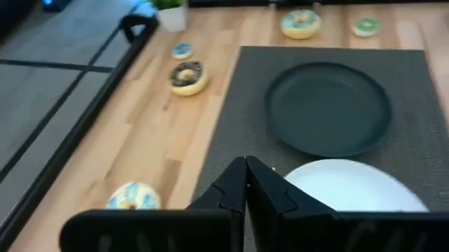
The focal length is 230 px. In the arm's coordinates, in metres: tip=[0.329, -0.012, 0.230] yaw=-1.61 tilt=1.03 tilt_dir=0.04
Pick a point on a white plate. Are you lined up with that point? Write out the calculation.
White plate: pixel (345, 183)
Going straight down, the gripper lands: below the image
Error right in the image: about 0.125 m
Error up in the image: about 0.081 m
Image right, in the arm's axes = (cos(yaw), sin(yaw)) = (cos(-1.61), sin(-1.61)) = (-0.039, -0.999)
Image up, in the arm's axes = (-sin(yaw), cos(yaw)) = (0.999, -0.039)
Move = error right * image right + error up * image up = 0.125 * (-0.039, -0.999) + 0.081 * (0.999, -0.039) = (0.076, -0.128) m
New position = tip + move = (0.329, -0.012) + (0.076, -0.128) = (0.405, -0.140) m
Distance to move = sqrt(0.076^2 + (-0.128)^2) = 0.149 m
Lined up (within 0.02 m)? 0.149 >= 0.02, so no
